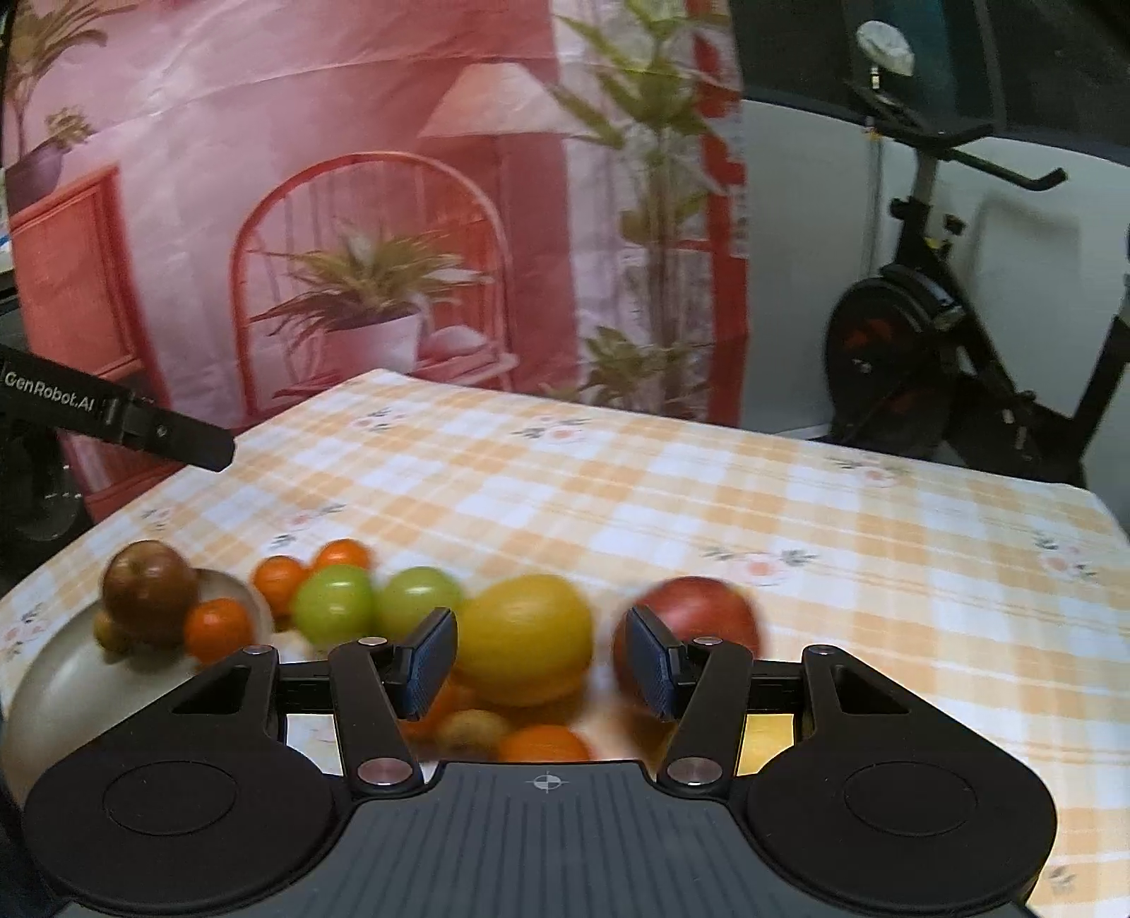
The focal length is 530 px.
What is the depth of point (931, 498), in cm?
32.0
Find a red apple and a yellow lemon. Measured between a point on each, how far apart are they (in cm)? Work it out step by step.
Red apple: pixel (700, 615), depth ~ 18.4 cm
Yellow lemon: pixel (527, 647), depth ~ 19.7 cm
Difference in the image plane ~ 6.5 cm
Depth difference = 19.7 - 18.4 = 1.3 cm
Total distance = sqrt(difference in the image plane**2 + depth difference**2) = sqrt(6.5**2 + 1.3**2) = 6.6 cm
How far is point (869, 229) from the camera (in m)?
1.214
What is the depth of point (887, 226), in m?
1.168
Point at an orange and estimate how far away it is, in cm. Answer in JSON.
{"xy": [219, 629], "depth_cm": 22.6}
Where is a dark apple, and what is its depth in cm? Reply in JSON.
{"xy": [148, 590], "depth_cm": 22.5}
